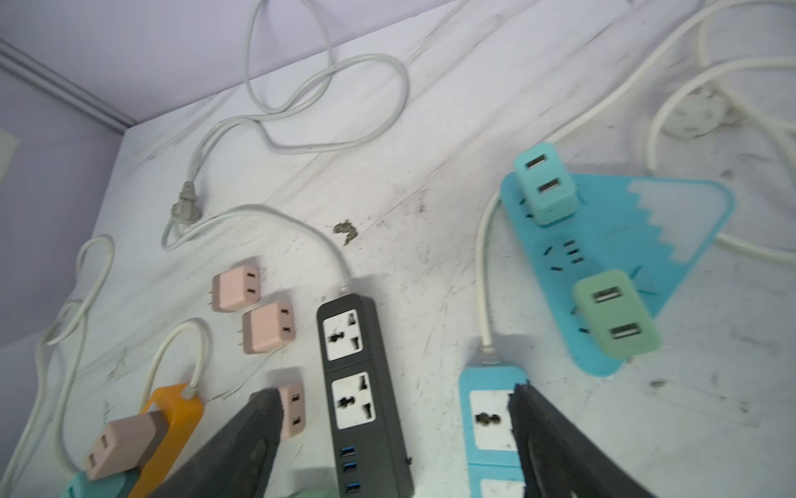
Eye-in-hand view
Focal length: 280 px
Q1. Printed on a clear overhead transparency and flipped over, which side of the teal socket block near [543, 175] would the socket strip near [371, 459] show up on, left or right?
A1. Right

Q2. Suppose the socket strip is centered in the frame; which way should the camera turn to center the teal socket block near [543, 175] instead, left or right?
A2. Right

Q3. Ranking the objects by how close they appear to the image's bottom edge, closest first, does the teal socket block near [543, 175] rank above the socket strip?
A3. No

